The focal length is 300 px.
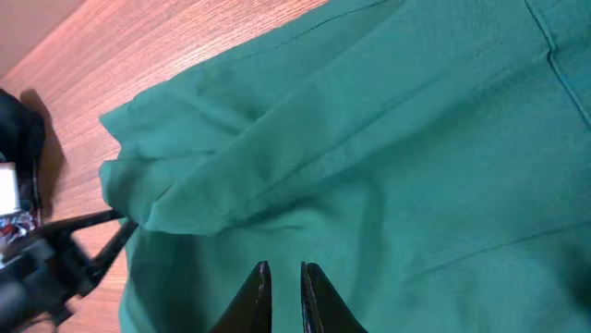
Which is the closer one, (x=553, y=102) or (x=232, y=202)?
(x=553, y=102)

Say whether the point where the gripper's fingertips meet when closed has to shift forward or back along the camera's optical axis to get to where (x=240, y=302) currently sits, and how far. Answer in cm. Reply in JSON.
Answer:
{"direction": "back", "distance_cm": 2.9}

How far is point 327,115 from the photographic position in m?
0.203

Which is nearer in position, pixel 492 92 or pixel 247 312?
pixel 247 312

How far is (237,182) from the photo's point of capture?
243mm

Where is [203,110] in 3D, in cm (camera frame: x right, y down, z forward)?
(-7.9, -4.9, 26.6)

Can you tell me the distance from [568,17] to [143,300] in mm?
394

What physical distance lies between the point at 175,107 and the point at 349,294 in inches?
8.75

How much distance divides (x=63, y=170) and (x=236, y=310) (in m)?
0.505

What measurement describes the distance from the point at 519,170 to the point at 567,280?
57 mm

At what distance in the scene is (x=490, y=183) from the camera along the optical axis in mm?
160

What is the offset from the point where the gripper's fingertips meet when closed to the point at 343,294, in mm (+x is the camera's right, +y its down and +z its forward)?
(36, 54, 112)

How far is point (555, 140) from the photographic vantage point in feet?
0.480

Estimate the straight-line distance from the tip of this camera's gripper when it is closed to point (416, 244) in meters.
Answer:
0.115

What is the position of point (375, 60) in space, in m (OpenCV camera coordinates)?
(0.052, -0.065, 0.186)

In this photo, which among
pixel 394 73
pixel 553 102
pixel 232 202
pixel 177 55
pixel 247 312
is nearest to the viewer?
pixel 247 312

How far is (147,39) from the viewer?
0.324 meters

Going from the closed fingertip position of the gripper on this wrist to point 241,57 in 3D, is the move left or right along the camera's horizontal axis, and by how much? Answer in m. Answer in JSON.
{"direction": "left", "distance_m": 0.043}

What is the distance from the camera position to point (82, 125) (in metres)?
0.407

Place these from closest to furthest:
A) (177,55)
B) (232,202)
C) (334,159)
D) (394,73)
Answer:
(394,73) → (334,159) → (232,202) → (177,55)

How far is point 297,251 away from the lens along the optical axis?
228mm

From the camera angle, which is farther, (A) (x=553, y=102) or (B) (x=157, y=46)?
(B) (x=157, y=46)

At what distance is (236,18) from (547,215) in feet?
0.839

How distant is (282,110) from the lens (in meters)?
0.220

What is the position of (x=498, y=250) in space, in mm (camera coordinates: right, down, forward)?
(110, 45, 159)

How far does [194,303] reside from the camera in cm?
29.4
